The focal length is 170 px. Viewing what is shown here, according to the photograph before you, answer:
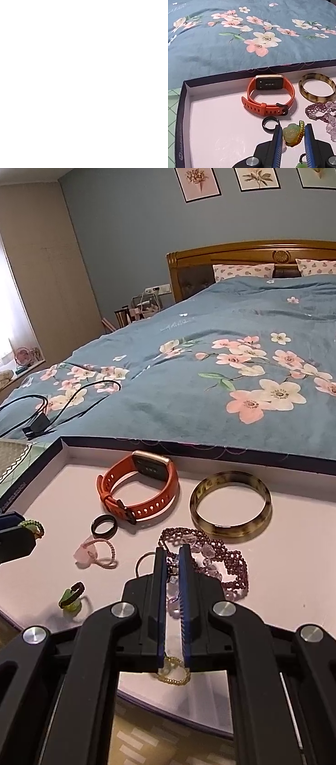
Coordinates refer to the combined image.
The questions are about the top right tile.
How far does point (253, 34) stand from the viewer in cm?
53.1

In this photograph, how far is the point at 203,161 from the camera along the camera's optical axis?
0.549ft

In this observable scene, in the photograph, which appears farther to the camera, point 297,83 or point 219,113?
point 297,83

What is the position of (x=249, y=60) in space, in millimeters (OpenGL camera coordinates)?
(-7, 60, -432)

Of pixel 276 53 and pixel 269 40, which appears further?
pixel 269 40

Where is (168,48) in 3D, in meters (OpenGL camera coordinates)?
(-0.285, 0.116, -0.495)

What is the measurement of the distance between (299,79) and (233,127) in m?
0.13

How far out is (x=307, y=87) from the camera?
0.25m

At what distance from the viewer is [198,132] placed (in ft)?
0.65

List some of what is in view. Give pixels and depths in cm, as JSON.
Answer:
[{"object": "bed", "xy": [242, 21], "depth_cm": 62.2}, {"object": "shallow box lid", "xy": [183, 118], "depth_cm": 19.1}]

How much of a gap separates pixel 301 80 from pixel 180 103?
0.591 feet

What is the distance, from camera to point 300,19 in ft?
2.65

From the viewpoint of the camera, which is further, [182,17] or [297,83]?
[182,17]

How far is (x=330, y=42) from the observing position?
0.56 meters

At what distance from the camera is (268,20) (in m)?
0.74

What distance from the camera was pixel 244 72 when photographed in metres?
0.24

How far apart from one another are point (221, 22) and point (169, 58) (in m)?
0.24

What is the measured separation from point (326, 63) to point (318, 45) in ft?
0.96
